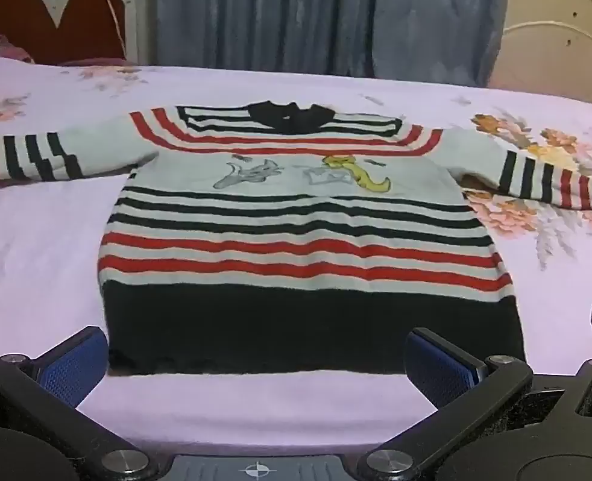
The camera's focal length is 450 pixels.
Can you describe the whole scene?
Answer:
A white sweater with red and dark stripes lies flat on a pale pink sheet with a floral print. A curtain hangs behind it, and two dark gripper fingers with blue pads reach in from the bottom of the view.
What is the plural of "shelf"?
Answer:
The plural of "shelf" is "shelves".
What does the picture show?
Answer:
It shows a striped long-sleeved sweater spread out on a flowered sheet, with a gripper in the foreground.
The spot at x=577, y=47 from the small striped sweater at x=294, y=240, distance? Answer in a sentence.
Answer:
The straight-line distance between the spot at x=577, y=47 and the small striped sweater at x=294, y=240 is 2371 millimeters.
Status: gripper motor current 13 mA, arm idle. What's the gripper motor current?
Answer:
13 mA.
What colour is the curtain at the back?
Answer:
The curtain is a greyish blue.
